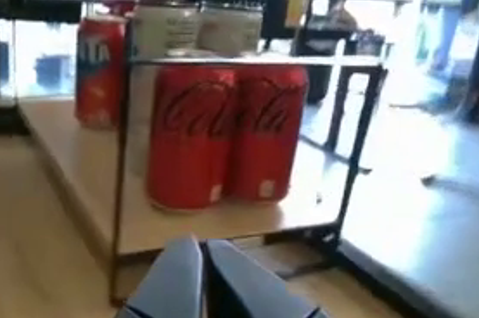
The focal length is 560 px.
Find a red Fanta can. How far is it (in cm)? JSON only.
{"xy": [99, 90], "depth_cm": 62.8}
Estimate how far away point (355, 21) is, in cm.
312.7
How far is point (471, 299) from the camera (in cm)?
206.3
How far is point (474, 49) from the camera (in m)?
4.451
